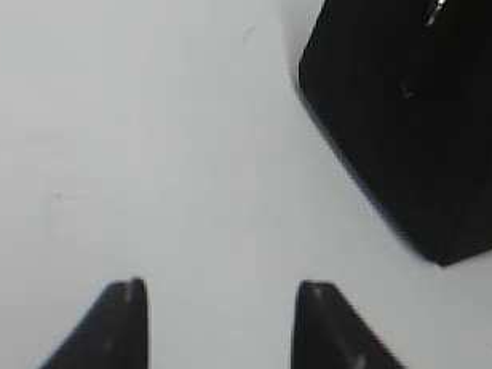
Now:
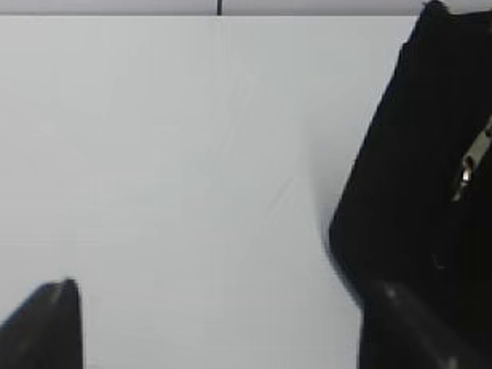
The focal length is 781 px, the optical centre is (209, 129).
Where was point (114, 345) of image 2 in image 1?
[81, 178]
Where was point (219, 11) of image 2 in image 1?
out of view
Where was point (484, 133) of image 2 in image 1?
out of view
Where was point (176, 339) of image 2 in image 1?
[143, 172]
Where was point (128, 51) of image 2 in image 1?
out of view
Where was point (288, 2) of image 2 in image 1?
out of view
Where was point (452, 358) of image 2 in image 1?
on the gripper
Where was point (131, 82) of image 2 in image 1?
out of view
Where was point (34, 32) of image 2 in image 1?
out of view
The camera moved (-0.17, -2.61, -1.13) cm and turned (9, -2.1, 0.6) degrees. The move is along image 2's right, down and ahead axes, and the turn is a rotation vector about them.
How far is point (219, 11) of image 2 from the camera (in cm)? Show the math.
Same point in image 1: out of view, so can't triangulate
Depth ≈ 73.9 cm
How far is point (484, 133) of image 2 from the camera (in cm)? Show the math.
Same point in image 1: out of view, so can't triangulate
Depth ≈ 35.7 cm
